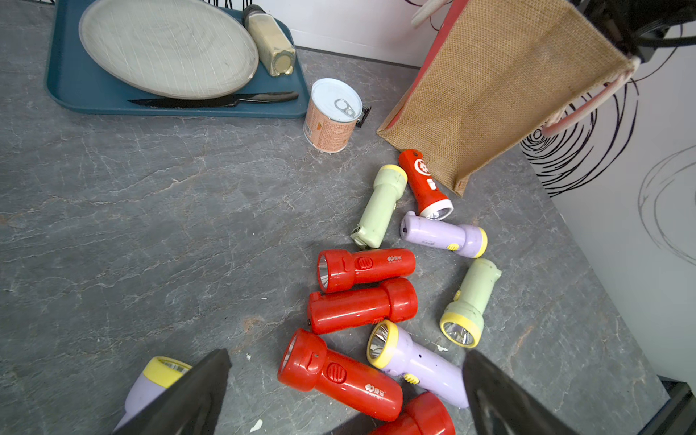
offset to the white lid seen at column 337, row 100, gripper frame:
left 0.011 m / up 0.074 m / forward 0.314 m
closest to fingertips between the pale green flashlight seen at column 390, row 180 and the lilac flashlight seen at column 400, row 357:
the lilac flashlight
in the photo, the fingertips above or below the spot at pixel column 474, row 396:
above
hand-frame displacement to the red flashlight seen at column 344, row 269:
left 0.001 m / down 0.074 m / forward 0.148 m
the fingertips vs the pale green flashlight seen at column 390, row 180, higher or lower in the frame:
lower
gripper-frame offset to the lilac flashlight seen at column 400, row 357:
right 0.055 m / down 0.138 m / forward 0.098 m
